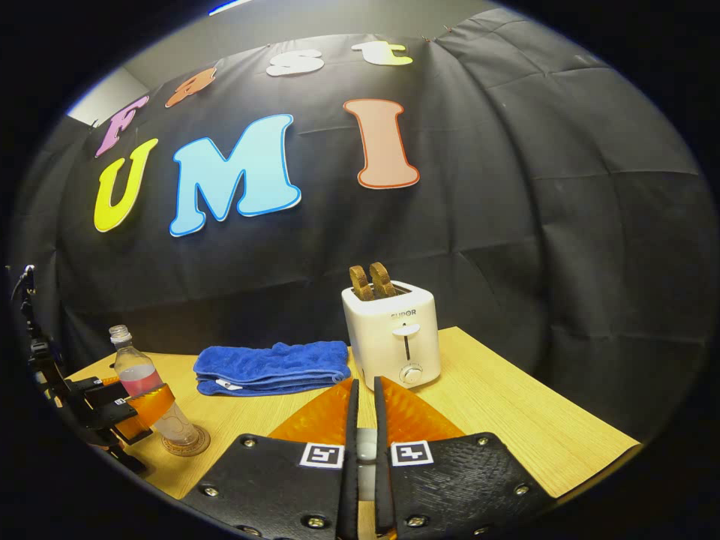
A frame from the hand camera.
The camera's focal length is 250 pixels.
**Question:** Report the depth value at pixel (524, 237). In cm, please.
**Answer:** 46.3 cm

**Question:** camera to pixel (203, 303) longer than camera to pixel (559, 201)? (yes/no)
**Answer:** Yes

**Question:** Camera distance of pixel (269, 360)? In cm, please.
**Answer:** 41.9 cm

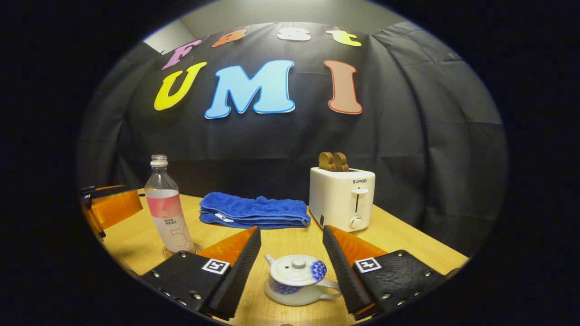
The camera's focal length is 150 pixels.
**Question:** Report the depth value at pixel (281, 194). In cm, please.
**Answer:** 50.1 cm

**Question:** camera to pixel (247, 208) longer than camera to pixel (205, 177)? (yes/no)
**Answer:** No

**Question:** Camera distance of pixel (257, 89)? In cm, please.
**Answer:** 46.5 cm

